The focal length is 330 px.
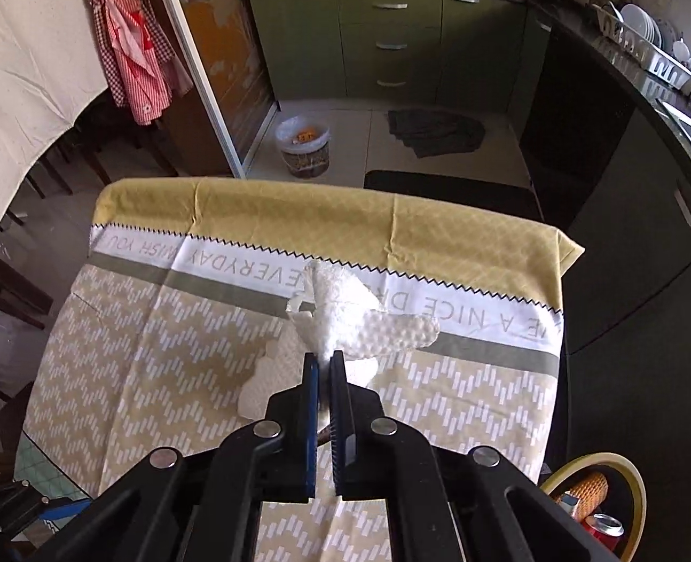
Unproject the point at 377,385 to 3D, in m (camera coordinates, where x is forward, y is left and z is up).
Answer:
(0.277, -0.029, -0.091)

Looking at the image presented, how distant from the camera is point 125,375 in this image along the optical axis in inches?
11.42

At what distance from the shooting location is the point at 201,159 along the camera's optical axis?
1.333 m

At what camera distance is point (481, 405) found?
26.2cm

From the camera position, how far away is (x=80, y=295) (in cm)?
34.1

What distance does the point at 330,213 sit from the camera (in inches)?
13.77

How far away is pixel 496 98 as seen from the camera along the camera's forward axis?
1388mm

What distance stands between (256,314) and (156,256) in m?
0.165

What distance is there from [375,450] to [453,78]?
1.724 metres

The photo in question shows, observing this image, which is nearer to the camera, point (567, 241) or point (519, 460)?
point (519, 460)

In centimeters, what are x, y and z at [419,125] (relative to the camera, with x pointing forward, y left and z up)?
(150.9, -38.5, 77.9)

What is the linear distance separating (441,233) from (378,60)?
1417 millimetres

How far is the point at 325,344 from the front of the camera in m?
0.130

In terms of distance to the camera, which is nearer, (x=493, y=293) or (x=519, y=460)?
(x=519, y=460)

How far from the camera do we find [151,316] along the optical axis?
32.0cm

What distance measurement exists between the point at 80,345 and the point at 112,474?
16.9 cm

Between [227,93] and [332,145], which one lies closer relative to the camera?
[227,93]
